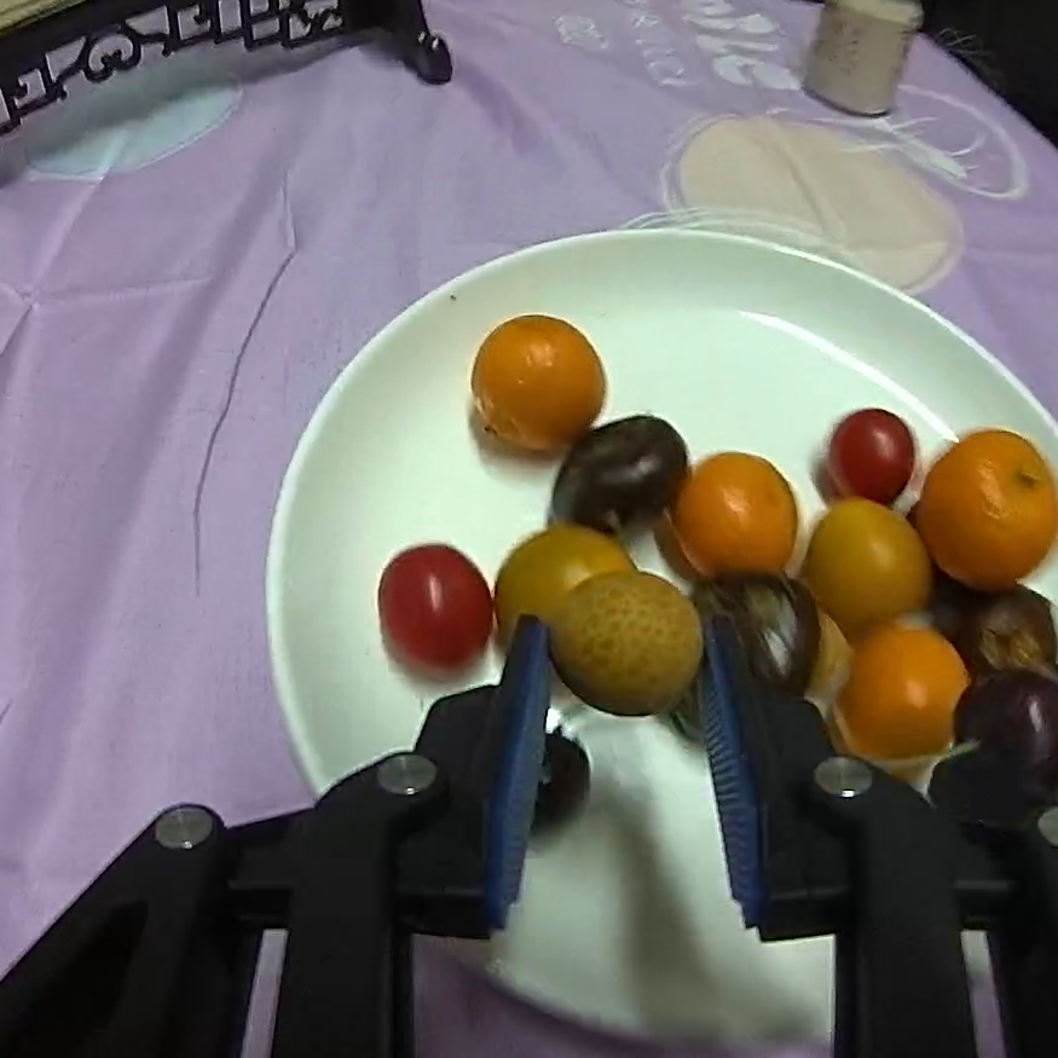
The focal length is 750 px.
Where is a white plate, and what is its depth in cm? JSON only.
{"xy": [744, 341], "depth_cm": 26.8}
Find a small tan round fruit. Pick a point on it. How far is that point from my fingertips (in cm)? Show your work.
Where the fingertips would meet: at (618, 639), depth ≈ 13.1 cm
Small tan round fruit: at (630, 630), depth ≈ 11.8 cm
Forward = object depth − fingertip depth = 11.8 − 13.1 = -1.3 cm
Right of the fingertips ≈ 0.2 cm
Down from the fingertips ≈ -0.5 cm
Distance = √(forward² + right² + down²) = √((-1.3)² + 0.2² + (-0.5)²) = 1.4 cm
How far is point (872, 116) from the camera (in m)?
0.437
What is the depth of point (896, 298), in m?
0.265
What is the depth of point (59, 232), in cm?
28.8
